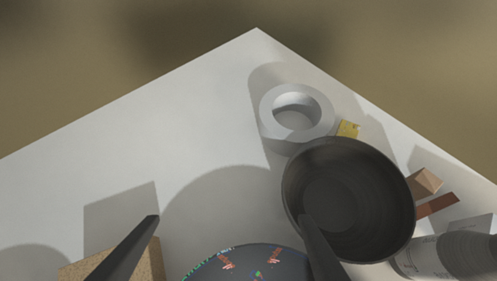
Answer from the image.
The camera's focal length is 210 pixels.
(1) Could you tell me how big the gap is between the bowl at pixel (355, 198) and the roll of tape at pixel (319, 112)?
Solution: 0.2 inches
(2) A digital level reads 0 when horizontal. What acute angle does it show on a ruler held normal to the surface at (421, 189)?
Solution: 0°
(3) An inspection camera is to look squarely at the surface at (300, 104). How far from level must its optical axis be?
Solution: 0°
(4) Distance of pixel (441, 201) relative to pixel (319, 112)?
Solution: 8.0 inches
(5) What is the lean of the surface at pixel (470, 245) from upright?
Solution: 17°
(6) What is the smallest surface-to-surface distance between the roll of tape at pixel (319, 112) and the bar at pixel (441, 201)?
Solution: 5.4 inches
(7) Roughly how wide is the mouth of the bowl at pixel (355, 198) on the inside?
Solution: 5.7 inches
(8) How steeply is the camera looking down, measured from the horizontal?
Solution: 59°
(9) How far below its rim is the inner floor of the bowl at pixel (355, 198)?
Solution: 2.4 inches
